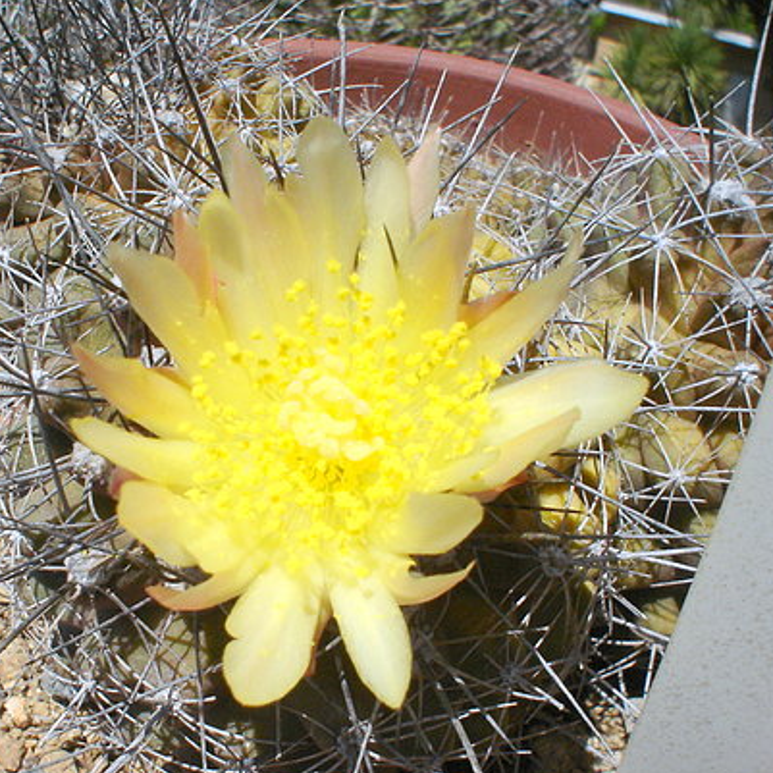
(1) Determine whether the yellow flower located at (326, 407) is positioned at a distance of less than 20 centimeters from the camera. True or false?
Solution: True.
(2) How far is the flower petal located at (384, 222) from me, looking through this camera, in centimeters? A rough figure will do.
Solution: Around 11 centimeters.
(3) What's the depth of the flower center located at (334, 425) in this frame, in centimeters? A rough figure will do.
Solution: Depth: 11 centimeters.
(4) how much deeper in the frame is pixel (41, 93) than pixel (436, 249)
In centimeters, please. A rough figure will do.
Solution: Roughly 3 centimeters farther from the camera.
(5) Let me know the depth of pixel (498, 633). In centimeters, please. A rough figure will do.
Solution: Roughly 12 centimeters from the viewpoint.
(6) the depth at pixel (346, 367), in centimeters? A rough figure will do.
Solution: It's 12 centimeters away.
